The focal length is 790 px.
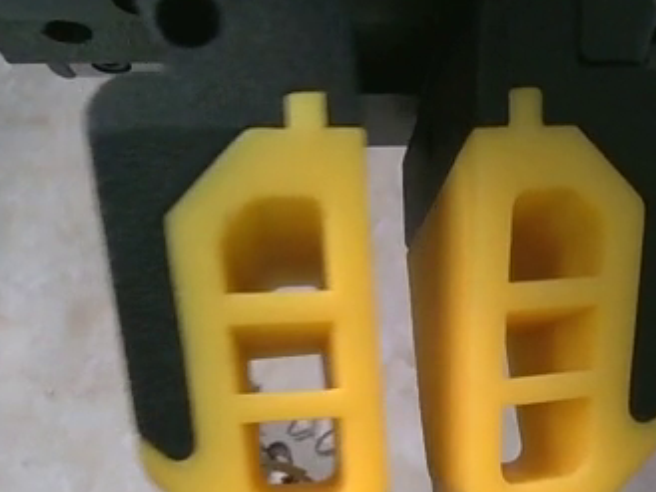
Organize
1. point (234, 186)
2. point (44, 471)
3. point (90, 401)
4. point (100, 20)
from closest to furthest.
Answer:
point (234, 186)
point (100, 20)
point (44, 471)
point (90, 401)

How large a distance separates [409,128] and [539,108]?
0.051 m

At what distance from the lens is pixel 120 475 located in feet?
1.153

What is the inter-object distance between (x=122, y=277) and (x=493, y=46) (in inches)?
1.74

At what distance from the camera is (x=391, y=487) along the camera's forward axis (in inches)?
14.08

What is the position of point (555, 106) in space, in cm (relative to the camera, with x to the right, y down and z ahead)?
(2.4, -1.5, 8.2)

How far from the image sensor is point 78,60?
11.8cm

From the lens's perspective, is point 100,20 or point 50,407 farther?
point 50,407

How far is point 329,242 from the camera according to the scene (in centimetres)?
8.2

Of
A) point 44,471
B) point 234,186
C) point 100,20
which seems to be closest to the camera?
point 234,186

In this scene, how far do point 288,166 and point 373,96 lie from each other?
0.149ft

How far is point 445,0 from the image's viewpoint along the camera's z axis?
0.098 m

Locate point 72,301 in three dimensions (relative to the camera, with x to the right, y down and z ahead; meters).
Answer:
(-0.127, 0.029, 0.418)

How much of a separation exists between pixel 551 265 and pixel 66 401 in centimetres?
32.3

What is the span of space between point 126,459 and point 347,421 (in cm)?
29.7

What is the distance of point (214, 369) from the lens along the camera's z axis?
0.084m

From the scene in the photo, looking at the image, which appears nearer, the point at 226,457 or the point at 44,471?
the point at 226,457

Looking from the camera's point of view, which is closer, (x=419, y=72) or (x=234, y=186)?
(x=234, y=186)

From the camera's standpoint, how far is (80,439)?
36.4cm

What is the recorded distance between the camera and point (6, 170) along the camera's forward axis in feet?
1.576

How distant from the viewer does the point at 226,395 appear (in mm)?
84

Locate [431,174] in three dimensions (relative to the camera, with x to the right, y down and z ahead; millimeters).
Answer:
(15, -10, 110)
